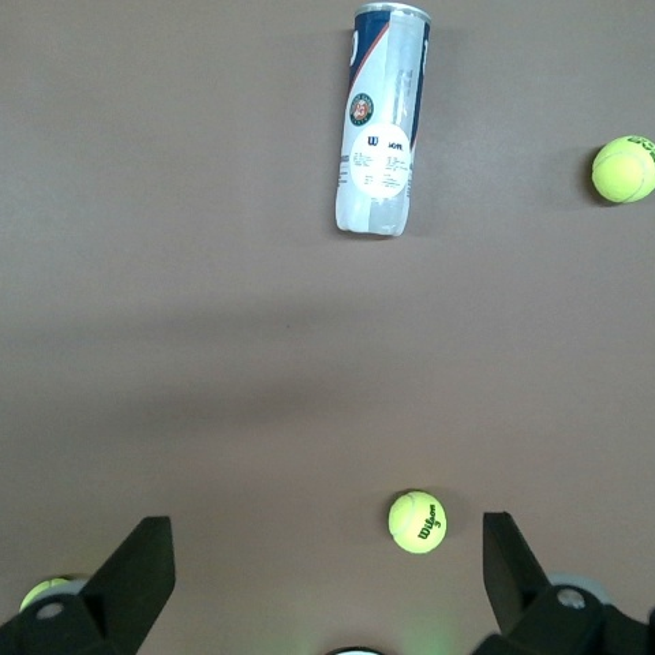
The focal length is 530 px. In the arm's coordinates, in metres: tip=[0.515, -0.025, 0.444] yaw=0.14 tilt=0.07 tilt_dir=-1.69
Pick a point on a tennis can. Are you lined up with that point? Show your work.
Tennis can: at (384, 122)
Where the gripper would land: (356, 311)
Gap right in the image ≈ 0.030 m
Gap up in the image ≈ 0.192 m
Image right, in the arm's axes = (cos(yaw), sin(yaw)) = (cos(0.14), sin(0.14)) = (0.990, 0.140)
Image up, in the arm's axes = (-sin(yaw), cos(yaw)) = (-0.140, 0.990)
Move = gap right × image right + gap up × image up = 0.030 × (0.990, 0.140) + 0.192 × (-0.140, 0.990) = (0.003, 0.194) m
New position = tip + move = (0.515, -0.025) + (0.003, 0.194) = (0.518, 0.169) m
Length of the move = √(0.003² + 0.194²) = 0.194 m
Lined up (within 0.02 m)? 0.194 ≥ 0.02, so no
